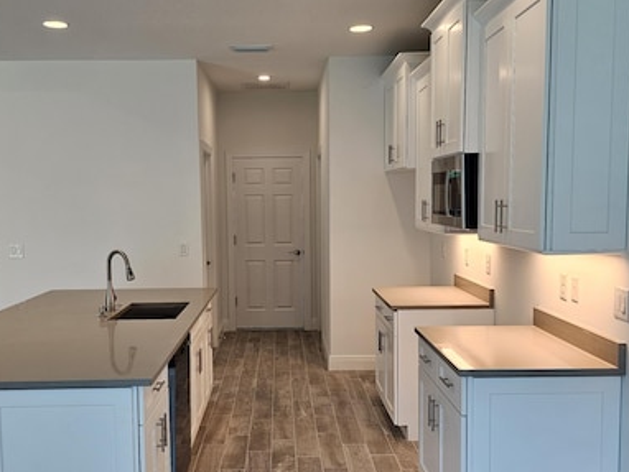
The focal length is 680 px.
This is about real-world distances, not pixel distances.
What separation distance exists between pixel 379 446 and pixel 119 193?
3106 millimetres

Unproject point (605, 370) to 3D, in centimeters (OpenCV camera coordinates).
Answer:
(107, 50, 256)

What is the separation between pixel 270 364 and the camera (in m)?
6.23

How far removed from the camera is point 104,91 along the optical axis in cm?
568

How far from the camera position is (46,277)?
5733 millimetres

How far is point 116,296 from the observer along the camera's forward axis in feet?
14.0

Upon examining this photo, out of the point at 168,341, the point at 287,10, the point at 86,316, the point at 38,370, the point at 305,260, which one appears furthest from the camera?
the point at 305,260

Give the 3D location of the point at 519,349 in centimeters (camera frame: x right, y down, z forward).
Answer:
(85, 48, 288)

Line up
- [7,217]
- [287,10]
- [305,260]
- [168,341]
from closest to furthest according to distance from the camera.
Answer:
[168,341] → [287,10] → [7,217] → [305,260]

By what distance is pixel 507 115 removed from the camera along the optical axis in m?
2.90

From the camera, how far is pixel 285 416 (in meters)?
4.68

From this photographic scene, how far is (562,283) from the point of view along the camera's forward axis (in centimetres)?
308

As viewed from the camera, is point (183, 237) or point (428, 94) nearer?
point (428, 94)

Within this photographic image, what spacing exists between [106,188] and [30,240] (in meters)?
0.79

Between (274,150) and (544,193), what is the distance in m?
5.41

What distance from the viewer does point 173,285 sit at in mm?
5819

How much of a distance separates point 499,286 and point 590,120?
1.51 meters

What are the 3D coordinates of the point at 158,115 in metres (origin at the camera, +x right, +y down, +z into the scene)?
(-1.31, -1.00, 5.72)

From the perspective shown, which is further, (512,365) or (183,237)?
(183,237)

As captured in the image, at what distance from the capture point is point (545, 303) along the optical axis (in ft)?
10.7

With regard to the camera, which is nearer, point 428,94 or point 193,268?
point 428,94

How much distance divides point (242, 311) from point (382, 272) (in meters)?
2.54

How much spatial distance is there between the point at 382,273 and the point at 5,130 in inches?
134
